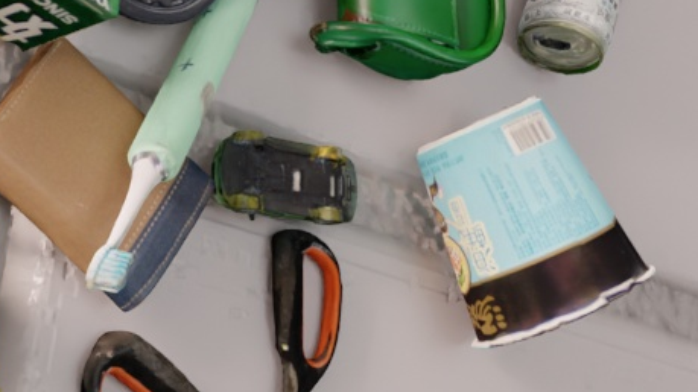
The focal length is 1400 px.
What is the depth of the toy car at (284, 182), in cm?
74.3
